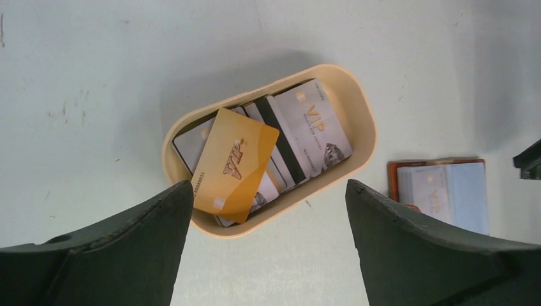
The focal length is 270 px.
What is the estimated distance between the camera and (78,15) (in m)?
0.221

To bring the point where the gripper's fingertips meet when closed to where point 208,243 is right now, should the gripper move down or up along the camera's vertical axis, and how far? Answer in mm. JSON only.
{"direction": "down", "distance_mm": 61}

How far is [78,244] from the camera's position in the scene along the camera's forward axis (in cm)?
6.6

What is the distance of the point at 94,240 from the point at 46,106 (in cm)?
19.7

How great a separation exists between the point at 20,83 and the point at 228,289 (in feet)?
0.769

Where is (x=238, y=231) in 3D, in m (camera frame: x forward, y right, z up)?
(0.216, -0.026, -0.061)

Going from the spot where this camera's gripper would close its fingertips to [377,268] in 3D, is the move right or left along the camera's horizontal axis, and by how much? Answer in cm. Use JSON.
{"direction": "right", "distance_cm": 4.3}

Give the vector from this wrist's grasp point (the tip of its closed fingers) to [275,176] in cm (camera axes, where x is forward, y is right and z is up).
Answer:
(9.8, 0.5, -0.3)

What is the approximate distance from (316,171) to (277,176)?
0.043 m

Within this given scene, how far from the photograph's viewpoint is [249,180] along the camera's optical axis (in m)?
0.231

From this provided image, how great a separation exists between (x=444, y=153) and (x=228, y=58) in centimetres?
28.9

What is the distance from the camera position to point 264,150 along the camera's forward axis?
0.762ft

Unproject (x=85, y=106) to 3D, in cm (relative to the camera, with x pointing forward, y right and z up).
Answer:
(21.8, -15.0, 3.8)

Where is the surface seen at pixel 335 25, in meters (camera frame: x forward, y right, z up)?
(0.305, 0.071, 0.144)

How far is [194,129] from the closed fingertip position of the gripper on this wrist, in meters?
0.105

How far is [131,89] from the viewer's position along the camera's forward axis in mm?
230

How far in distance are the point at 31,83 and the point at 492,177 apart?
1.717 feet

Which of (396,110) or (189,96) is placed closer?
(189,96)

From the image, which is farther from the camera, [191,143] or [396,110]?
[396,110]

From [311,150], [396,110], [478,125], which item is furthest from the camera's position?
[478,125]

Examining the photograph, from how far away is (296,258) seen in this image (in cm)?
26.9

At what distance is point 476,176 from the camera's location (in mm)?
345

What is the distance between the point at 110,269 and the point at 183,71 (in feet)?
0.676

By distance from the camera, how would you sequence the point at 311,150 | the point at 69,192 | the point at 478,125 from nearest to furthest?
1. the point at 69,192
2. the point at 311,150
3. the point at 478,125

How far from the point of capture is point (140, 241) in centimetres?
9.0

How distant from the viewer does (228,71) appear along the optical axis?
260 mm

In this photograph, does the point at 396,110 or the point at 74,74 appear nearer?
the point at 74,74
